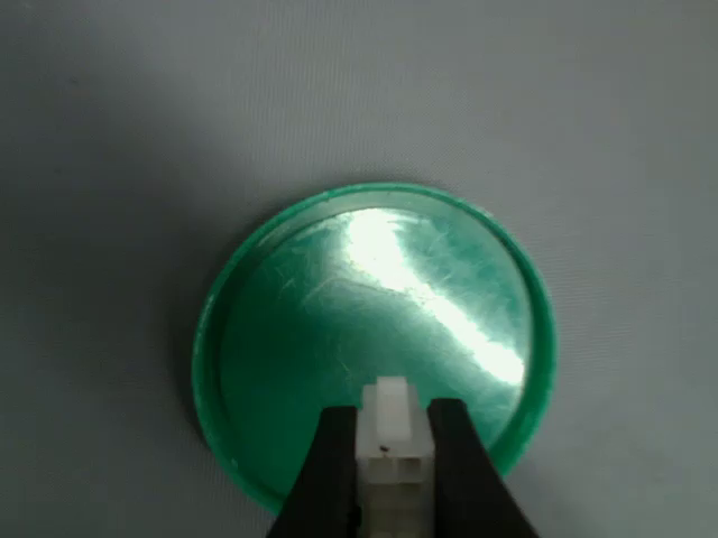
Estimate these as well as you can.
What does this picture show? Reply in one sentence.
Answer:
A shiny green round object with a raised rim lies on a plain grey surface, with a black and white gripper reaching in from the bottom edge.
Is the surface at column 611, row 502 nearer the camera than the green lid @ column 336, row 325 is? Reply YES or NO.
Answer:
NO.
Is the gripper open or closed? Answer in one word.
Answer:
Closed
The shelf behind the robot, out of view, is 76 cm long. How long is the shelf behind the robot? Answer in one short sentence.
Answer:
The shelf is 76 cm long.
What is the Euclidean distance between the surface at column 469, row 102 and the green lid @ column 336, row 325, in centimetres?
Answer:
6.0 cm.
